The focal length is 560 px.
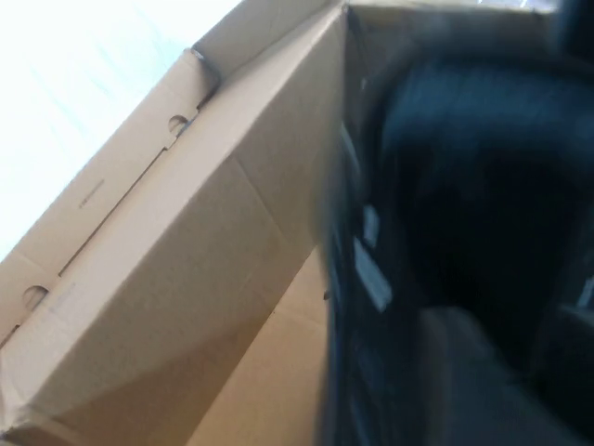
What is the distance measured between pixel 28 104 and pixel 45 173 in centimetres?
5.6

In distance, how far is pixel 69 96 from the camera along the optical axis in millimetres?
446

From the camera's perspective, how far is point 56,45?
42.5 cm

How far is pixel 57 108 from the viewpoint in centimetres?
44.1

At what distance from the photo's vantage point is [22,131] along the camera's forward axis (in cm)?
42.5

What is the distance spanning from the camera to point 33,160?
1.442 feet

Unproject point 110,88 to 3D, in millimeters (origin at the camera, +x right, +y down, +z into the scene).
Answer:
(-152, -122, 473)

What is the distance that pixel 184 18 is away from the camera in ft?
1.670

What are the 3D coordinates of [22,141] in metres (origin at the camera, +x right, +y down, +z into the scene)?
(-0.204, -0.071, 0.428)

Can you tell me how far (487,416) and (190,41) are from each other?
507 mm

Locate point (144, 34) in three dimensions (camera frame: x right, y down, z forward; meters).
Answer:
(-0.127, -0.171, 0.483)

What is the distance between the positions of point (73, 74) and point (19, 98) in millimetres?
48

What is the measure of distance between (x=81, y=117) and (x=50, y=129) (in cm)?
2.8

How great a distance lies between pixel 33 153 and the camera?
438 millimetres

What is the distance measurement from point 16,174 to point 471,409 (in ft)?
1.421

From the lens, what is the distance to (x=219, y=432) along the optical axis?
35.2cm

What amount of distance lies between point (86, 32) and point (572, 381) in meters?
0.444

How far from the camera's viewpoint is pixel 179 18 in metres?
0.505
